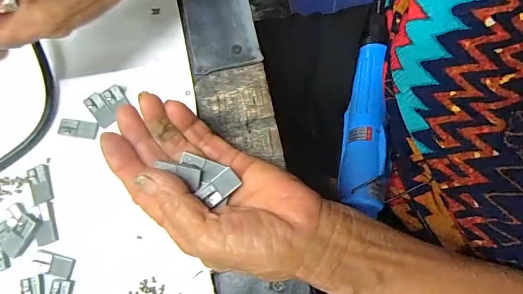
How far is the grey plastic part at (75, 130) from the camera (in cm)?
26.3
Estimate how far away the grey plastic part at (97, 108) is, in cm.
26.6
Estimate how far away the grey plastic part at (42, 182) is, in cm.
25.1
